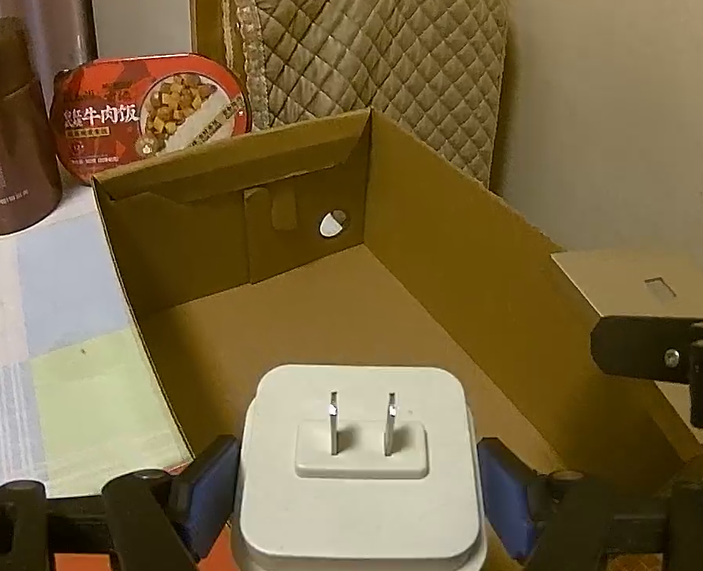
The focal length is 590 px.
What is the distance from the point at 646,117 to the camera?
71.0 cm

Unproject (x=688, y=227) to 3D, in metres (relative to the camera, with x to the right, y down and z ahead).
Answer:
(0.461, -0.083, 0.708)

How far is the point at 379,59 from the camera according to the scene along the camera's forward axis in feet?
2.34

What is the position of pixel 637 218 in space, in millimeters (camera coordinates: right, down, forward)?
(415, -101, 779)

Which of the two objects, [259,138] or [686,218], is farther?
[686,218]

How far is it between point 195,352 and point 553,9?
72.1cm

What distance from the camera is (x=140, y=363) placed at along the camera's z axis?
0.40 meters

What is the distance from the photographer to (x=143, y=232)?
15.16 inches

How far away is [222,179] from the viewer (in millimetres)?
394

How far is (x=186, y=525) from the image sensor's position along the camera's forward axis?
0.10m

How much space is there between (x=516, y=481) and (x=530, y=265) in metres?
0.23

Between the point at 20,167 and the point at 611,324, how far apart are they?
0.52m

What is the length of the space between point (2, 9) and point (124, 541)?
145.0 centimetres

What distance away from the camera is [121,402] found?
0.37 meters

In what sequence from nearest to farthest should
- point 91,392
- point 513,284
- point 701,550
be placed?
point 701,550
point 513,284
point 91,392

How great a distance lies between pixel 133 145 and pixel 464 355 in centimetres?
38.2

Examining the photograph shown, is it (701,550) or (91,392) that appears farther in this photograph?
(91,392)

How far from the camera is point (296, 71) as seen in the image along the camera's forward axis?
0.66m

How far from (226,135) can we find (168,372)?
0.27 m

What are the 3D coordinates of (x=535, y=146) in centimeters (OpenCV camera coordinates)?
(29.8, -22.9, 90.6)

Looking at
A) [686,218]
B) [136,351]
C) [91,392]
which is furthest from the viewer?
[686,218]

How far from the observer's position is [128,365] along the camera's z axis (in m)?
0.40

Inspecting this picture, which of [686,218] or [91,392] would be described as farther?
[686,218]
